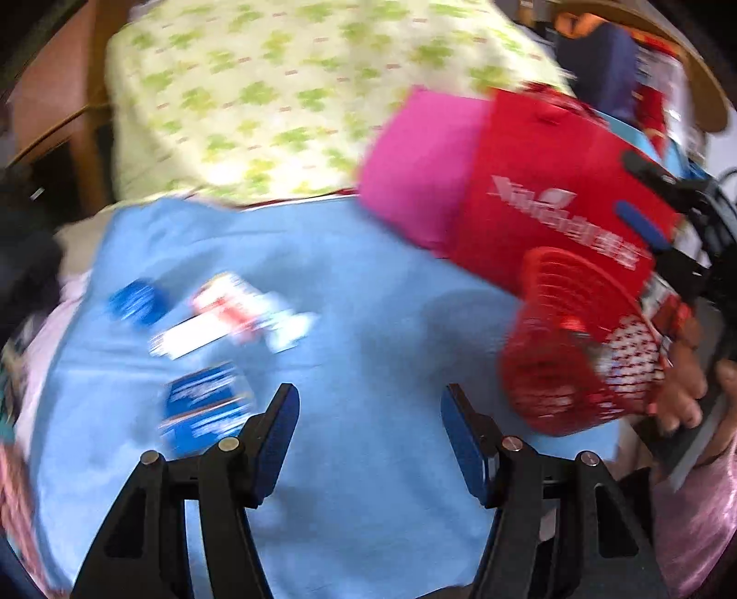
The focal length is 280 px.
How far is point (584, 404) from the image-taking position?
184mm

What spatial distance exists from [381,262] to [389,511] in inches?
15.13

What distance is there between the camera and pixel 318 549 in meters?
0.174

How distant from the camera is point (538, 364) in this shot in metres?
0.222

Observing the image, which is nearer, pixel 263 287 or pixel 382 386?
pixel 382 386

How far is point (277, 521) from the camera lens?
0.619 ft

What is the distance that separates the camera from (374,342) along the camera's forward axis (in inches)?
13.64

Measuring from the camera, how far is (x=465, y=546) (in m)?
0.178

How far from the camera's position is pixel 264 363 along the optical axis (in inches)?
12.34

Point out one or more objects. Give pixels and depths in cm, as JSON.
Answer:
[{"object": "light blue cloth", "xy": [369, 299], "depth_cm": 40.7}]

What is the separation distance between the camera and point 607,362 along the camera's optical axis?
0.160 metres

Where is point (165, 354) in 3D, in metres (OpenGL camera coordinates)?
(-0.272, -0.052, -0.306)

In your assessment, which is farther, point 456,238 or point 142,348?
point 456,238

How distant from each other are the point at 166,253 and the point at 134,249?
92 millimetres

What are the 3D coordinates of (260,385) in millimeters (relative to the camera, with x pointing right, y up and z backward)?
(-119, -77, -291)

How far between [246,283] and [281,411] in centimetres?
37.1

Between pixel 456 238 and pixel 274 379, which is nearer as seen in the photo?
pixel 274 379

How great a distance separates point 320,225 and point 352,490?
1.682ft
